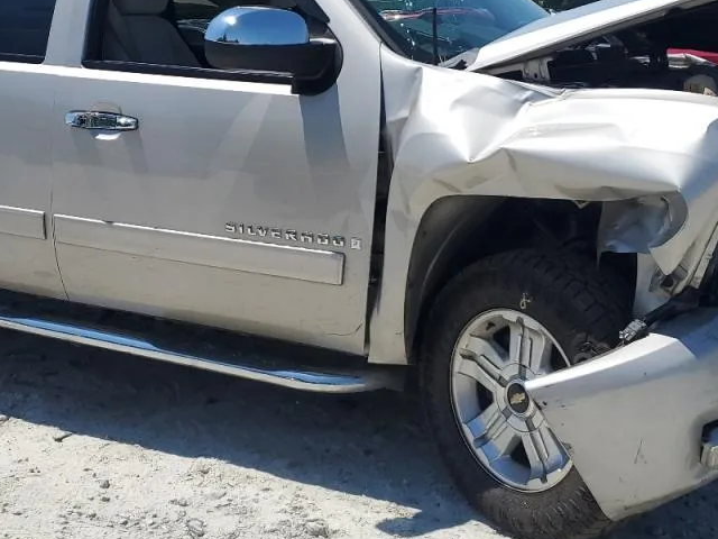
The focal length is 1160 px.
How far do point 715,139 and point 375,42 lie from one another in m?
1.16

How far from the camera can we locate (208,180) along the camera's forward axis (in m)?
3.99

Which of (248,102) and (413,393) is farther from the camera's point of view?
(413,393)

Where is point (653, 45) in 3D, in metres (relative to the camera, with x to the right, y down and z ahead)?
(1.04, -0.80, 4.20)

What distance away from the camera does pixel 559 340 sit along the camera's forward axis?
11.5 feet

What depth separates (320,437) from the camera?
4485 mm

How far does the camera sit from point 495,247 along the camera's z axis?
12.9 feet

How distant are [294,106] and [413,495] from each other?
1378 mm

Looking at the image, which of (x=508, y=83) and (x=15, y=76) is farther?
(x=15, y=76)

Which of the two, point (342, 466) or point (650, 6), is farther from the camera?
point (342, 466)

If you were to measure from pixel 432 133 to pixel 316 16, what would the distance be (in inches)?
25.0

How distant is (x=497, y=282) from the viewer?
3.63 meters

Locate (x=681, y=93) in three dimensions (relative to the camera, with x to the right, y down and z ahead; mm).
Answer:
(902, -496, 3346)

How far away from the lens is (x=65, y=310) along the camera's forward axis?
5085 millimetres

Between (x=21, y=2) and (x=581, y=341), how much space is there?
2.57 m

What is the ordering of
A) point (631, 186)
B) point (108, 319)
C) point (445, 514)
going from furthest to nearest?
point (108, 319) > point (445, 514) > point (631, 186)

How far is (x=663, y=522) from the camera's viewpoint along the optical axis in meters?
3.89

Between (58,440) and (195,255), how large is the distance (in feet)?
3.21

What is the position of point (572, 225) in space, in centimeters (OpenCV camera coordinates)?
(67, -14, 376)

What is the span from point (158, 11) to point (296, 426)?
1707mm

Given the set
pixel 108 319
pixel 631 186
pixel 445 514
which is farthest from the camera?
pixel 108 319

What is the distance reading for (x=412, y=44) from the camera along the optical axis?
390cm

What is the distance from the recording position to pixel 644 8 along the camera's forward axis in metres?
3.56
